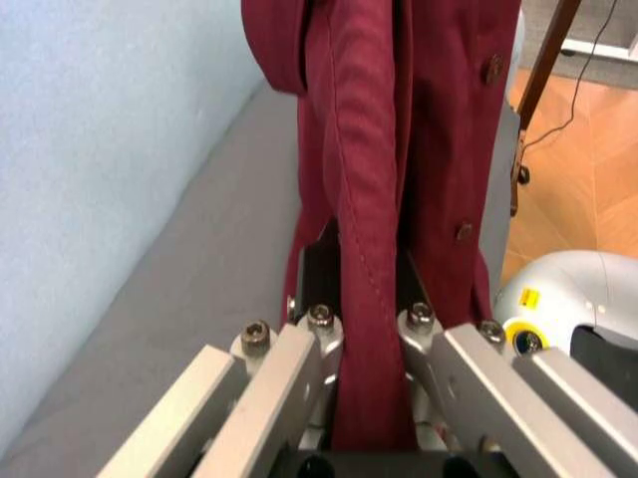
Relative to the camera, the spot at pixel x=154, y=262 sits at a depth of 0.62 m.
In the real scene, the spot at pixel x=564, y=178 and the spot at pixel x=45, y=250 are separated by 1.47 m, point to point.
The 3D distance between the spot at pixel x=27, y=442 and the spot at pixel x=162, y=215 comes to 0.34 m.
